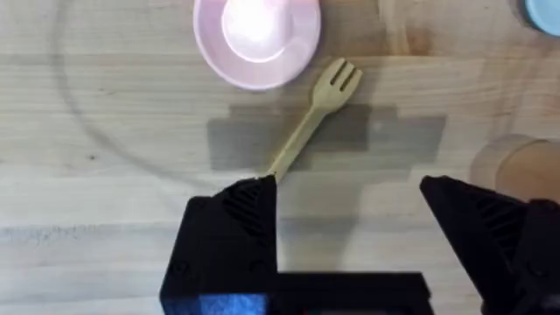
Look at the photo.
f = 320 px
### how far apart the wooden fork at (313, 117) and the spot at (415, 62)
8.2 cm

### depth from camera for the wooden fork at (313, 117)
24.2 cm

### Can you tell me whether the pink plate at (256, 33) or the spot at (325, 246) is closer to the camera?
the pink plate at (256, 33)

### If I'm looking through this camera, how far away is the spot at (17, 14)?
19.7 cm

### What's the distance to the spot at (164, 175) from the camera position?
25.5 cm

